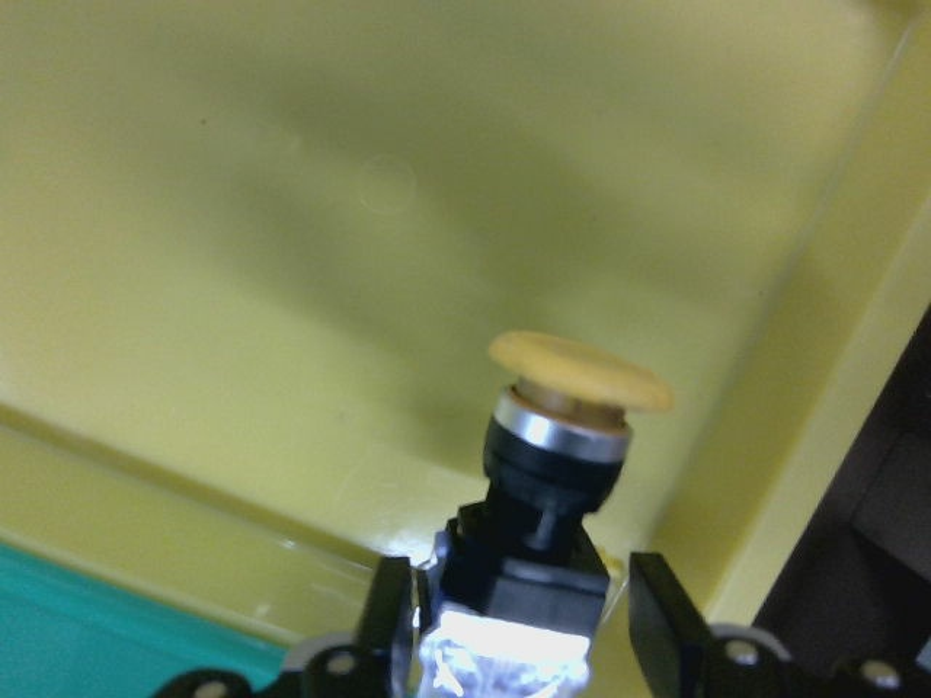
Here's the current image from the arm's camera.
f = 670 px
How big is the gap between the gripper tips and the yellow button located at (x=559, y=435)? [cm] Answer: Roughly 4.5 cm.
